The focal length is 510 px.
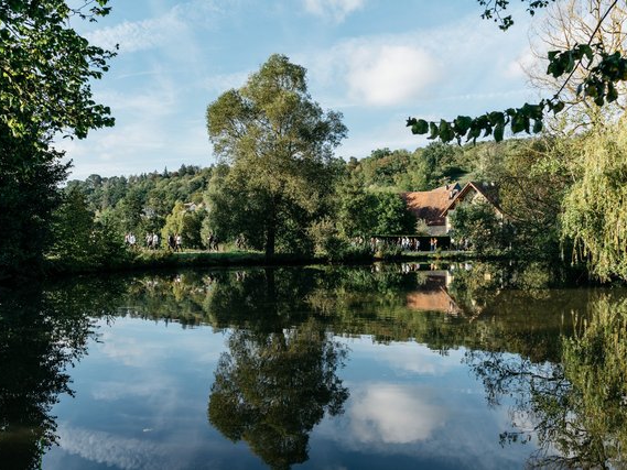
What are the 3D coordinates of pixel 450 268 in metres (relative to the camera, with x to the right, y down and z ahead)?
(8.67, 2.10, 32.26)

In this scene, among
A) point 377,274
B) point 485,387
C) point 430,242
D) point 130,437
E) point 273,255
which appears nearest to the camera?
point 130,437

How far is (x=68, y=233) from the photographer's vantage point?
24.7 meters

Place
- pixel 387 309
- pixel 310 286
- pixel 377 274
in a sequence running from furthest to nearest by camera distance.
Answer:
pixel 377 274 → pixel 310 286 → pixel 387 309

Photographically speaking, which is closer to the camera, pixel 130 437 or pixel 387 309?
pixel 130 437

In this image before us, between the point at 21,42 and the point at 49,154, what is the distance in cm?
194

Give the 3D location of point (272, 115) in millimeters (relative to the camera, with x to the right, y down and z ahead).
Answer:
(-2635, -7783, 33090)

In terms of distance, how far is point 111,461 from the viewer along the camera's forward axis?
16.2 feet

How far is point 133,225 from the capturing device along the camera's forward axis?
65.9 metres

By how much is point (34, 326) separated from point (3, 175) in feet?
28.6

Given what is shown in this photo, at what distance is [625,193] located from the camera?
1501cm

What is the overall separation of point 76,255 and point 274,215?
13.5 metres

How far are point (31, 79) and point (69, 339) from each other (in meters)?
5.20

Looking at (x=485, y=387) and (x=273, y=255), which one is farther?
(x=273, y=255)

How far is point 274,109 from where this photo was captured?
32.9 meters

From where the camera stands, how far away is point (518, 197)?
31.0 m

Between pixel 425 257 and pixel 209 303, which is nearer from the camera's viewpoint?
pixel 209 303

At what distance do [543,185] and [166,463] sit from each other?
2811cm

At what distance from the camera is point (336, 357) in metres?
8.71

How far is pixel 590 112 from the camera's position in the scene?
729 inches

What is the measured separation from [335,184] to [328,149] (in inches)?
106

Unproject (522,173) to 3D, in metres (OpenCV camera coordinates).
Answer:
(12.24, -3.61, 29.69)

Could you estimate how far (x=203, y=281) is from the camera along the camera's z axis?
23.5m
